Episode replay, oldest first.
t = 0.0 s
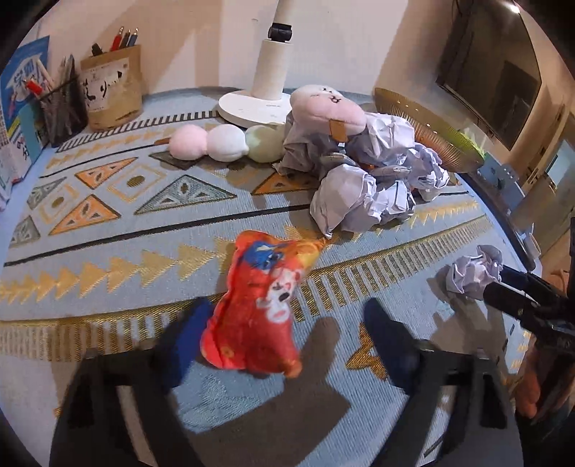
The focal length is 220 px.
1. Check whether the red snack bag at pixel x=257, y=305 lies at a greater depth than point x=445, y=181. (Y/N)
N
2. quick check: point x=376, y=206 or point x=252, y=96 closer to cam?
Point x=376, y=206 is in front.
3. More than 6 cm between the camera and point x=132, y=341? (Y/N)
Y
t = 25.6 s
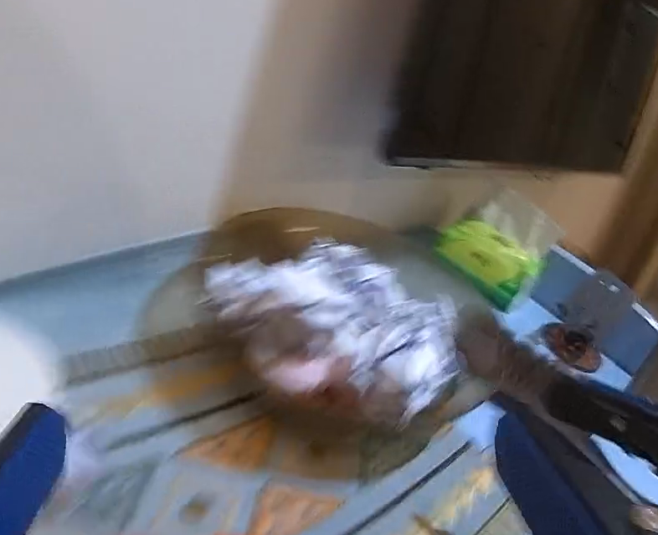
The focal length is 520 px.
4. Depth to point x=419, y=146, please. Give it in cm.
45.5 cm or so.
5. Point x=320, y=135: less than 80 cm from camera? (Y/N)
Y
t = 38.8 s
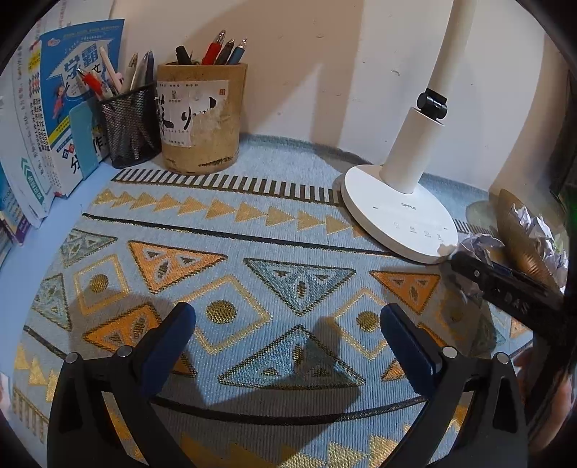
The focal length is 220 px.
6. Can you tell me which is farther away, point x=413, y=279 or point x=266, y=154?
Point x=266, y=154 is further away.
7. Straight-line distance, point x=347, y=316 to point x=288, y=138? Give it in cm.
Roughly 24.0 cm.
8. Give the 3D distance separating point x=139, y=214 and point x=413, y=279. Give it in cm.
Around 25.4 cm.
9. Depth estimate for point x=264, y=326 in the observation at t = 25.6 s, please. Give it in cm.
33.4 cm or so.
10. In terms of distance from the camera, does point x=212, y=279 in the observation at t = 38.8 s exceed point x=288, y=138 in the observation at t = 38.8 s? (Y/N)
N
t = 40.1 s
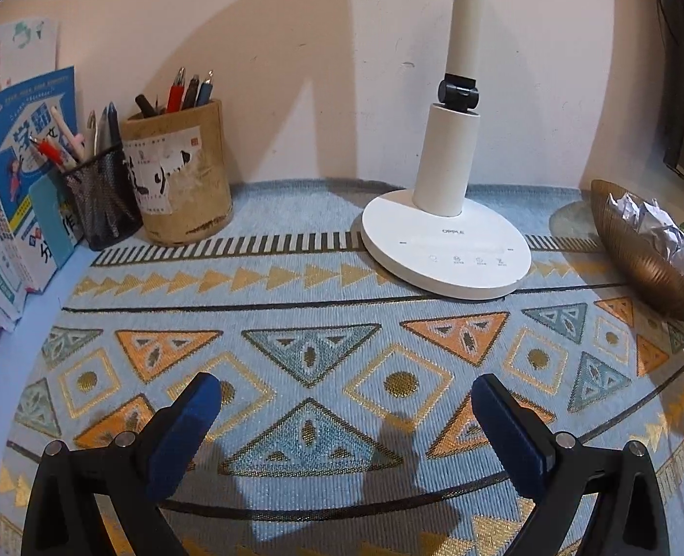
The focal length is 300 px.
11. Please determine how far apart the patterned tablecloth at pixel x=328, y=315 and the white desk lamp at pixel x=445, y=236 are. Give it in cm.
12.1 cm or so.
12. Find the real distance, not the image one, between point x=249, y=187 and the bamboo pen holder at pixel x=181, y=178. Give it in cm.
Just about 11.0 cm.
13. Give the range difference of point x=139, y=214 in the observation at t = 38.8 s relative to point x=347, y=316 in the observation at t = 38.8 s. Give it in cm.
About 2.9 cm further away.
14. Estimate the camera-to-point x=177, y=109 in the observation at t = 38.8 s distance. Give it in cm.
I'd say 16.3 cm.
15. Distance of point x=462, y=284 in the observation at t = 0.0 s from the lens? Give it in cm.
I'd say 14.8 cm.
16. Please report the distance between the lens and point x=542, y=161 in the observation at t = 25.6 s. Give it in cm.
I'd say 67.2 cm.
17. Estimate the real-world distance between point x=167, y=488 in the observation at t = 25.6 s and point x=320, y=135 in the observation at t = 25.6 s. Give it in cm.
It's about 36.8 cm.
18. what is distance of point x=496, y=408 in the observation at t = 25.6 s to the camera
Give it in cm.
Looks like 45.5 cm.
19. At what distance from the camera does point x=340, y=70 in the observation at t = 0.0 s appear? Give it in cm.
It's 34.3 cm away.
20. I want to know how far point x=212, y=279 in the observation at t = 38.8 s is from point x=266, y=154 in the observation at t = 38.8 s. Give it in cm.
My estimate is 19.0 cm.
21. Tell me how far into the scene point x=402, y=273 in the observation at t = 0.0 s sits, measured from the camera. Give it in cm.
About 16.4 cm.
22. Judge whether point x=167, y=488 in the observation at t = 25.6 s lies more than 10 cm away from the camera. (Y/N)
Y
